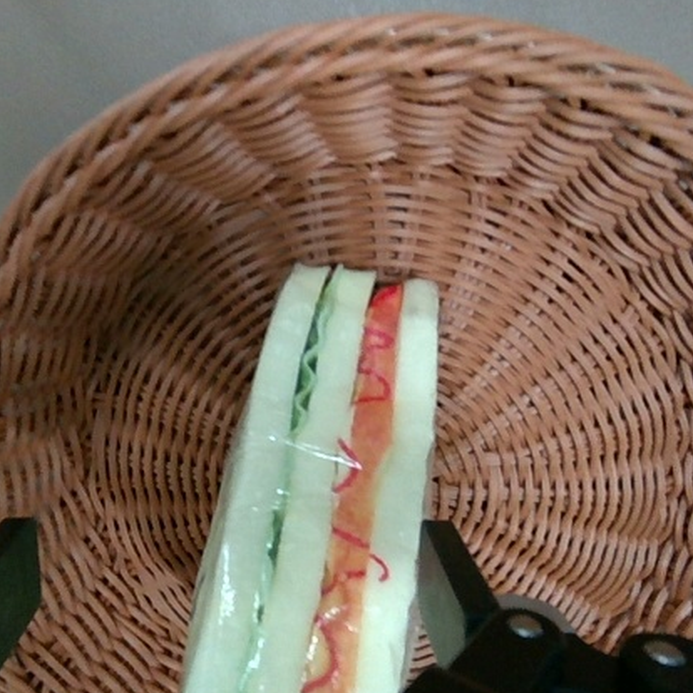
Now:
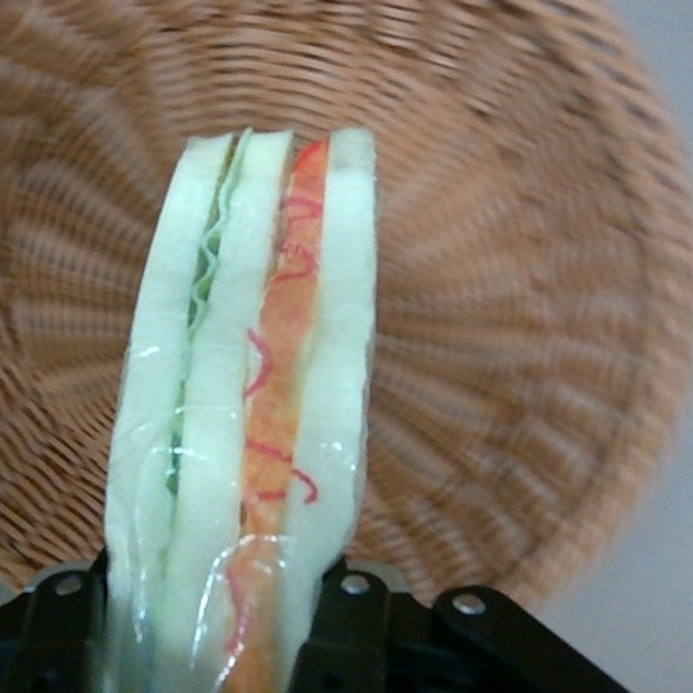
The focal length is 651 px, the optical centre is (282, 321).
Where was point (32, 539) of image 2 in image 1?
out of view
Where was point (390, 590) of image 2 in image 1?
on the gripper
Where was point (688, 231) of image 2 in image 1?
out of view
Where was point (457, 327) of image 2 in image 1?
[583, 519]
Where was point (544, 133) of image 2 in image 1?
out of view
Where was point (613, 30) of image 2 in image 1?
out of view
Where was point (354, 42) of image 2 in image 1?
[536, 214]
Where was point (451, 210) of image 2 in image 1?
[601, 400]
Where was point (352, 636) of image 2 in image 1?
on the gripper
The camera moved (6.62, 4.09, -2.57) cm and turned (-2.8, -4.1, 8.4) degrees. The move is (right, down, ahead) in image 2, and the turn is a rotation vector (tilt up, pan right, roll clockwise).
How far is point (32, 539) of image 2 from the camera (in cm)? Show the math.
In image 1: out of view, so can't triangulate
Depth by eye ≈ 26.8 cm
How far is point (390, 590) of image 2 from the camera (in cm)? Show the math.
In image 1: it moves with the camera, so can't triangulate
Depth by eye ≈ 11.9 cm
